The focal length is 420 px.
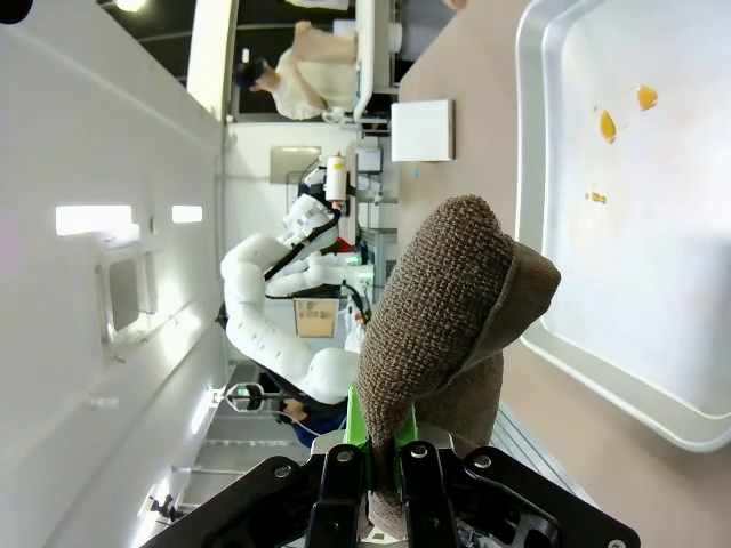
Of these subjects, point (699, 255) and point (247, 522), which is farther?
point (699, 255)

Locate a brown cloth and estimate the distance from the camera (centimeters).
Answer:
(446, 332), 10.7 centimeters

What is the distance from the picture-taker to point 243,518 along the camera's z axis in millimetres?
82

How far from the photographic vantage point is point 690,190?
226 mm

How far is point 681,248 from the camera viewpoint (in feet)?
0.805

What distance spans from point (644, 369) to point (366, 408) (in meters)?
0.295

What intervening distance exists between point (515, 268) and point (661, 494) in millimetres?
313

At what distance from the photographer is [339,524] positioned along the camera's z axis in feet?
0.253

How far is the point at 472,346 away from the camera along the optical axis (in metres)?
0.109

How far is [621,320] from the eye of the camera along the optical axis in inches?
12.99

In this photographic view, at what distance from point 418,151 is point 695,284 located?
588 millimetres

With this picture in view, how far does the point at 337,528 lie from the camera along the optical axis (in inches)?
3.02

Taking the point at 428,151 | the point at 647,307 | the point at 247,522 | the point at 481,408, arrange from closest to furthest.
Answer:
the point at 247,522, the point at 481,408, the point at 647,307, the point at 428,151

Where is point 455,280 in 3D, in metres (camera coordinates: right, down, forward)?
(0.026, -0.002, 0.106)

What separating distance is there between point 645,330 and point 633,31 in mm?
258

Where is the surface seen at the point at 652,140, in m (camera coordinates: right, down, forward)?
(0.241, -0.118, 0.263)

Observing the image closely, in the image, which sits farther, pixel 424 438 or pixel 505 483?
pixel 424 438

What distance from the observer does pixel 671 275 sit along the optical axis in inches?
10.26
